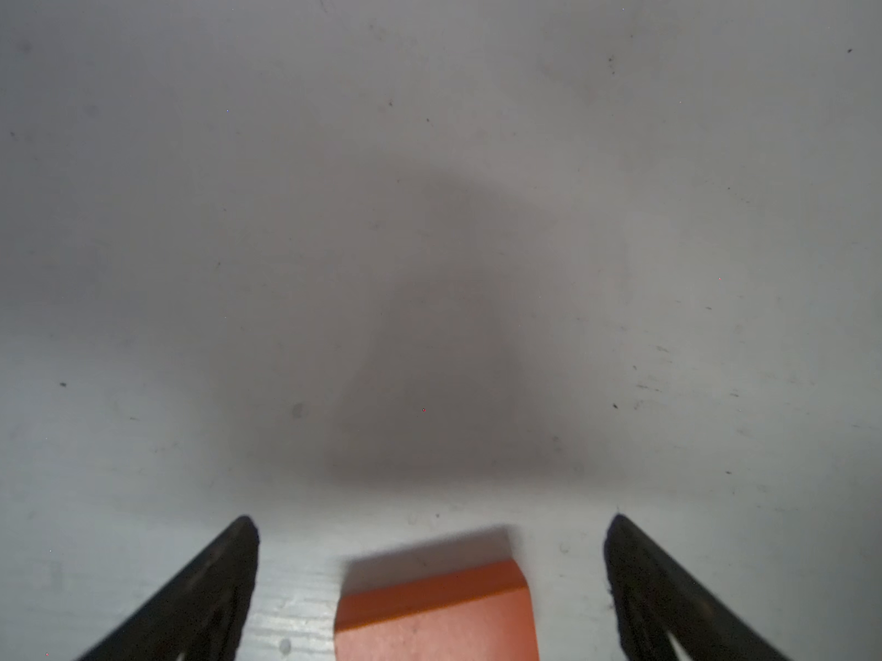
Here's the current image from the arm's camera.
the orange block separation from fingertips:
0.036 m.
